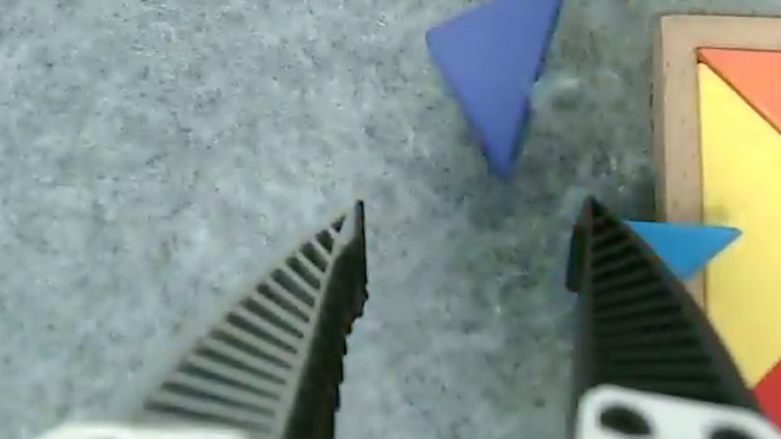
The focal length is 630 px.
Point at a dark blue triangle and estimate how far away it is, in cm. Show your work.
Pixel: (486, 52)
Opposite edges: (427, 39), (538, 73)
Span in the image = √((538 − 427)² + (73 − 39)²) = 116 px
True span ≈ 3.4 cm
Distance = focal length × true span / span in the image = 630 × 3.4 / 116 = 18.5 cm
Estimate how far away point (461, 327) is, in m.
0.17
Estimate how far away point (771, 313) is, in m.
0.16
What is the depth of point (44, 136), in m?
0.19
